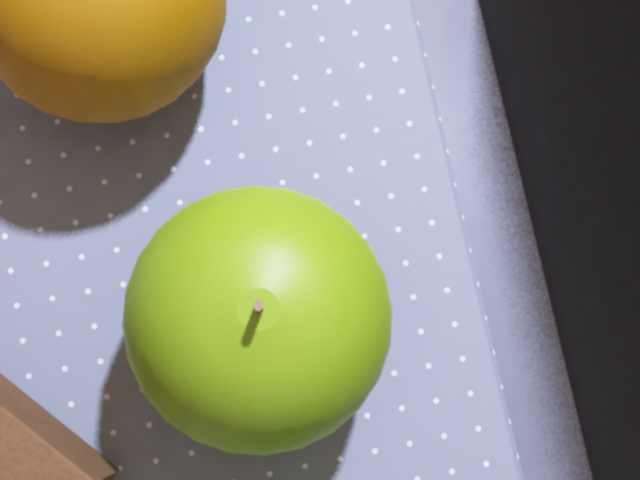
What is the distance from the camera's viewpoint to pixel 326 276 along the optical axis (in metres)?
0.264

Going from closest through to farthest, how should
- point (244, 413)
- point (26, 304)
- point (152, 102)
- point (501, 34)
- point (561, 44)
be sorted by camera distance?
point (244, 413) → point (152, 102) → point (26, 304) → point (561, 44) → point (501, 34)

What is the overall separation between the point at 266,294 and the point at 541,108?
0.865 metres

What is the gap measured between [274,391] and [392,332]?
75mm

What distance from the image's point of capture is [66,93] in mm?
283

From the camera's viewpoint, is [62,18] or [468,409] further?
[468,409]

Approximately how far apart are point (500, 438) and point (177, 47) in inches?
5.93

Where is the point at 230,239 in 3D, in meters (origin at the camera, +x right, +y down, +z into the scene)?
(-0.022, 0.000, 0.264)

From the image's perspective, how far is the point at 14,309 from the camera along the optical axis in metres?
0.321

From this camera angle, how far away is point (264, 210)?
0.271 metres

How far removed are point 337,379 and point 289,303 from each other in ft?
0.077

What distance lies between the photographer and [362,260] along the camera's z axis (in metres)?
0.275

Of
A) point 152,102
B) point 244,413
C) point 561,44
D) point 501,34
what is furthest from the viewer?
point 501,34

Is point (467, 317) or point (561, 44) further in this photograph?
point (561, 44)

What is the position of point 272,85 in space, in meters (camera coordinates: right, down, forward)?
(-0.015, -0.049, 0.336)

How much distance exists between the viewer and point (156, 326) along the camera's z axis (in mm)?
265

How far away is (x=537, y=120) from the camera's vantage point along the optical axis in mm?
1098

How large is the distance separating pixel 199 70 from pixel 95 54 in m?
0.035

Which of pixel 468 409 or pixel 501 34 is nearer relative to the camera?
pixel 468 409

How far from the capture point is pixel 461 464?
32.2 cm

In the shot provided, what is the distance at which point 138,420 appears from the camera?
1.045 feet

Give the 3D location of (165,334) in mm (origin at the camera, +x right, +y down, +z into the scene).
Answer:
(-38, 23, 263)

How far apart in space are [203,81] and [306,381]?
11.7cm
